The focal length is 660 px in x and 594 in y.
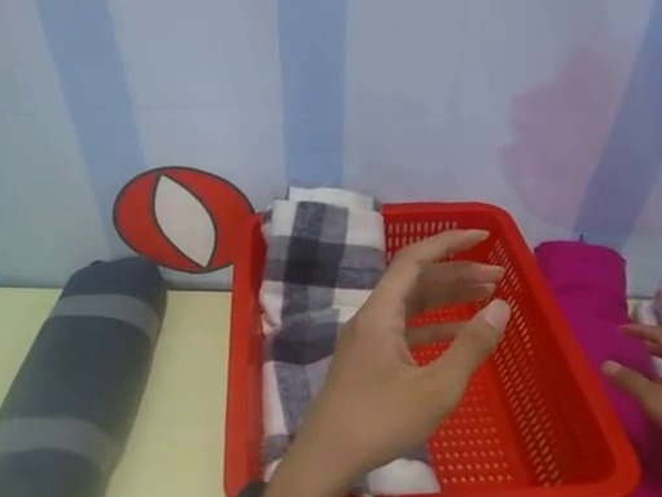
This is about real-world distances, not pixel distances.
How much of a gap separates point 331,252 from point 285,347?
4.06 inches

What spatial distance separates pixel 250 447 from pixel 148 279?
0.297 m

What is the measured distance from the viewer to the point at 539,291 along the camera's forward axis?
22.10 inches

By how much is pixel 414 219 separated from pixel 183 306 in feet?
0.998

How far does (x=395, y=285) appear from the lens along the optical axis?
32.9cm

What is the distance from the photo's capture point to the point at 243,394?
472 millimetres

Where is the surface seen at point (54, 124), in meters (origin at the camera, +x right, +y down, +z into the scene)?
(-0.244, -0.121, 0.585)

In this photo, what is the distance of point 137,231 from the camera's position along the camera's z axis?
2.191 ft

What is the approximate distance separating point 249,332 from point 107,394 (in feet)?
0.448

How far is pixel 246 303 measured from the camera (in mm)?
545

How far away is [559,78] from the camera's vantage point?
0.556 metres

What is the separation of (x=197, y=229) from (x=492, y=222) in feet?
0.953

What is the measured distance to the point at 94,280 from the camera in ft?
2.148

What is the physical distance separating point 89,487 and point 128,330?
16.6 centimetres

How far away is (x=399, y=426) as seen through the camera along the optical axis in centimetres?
30.4

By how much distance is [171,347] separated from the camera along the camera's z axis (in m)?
0.678

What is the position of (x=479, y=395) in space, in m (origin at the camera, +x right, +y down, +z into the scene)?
(0.131, 0.144, 0.585)

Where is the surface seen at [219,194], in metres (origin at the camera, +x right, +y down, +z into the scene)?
(-0.109, -0.058, 0.645)
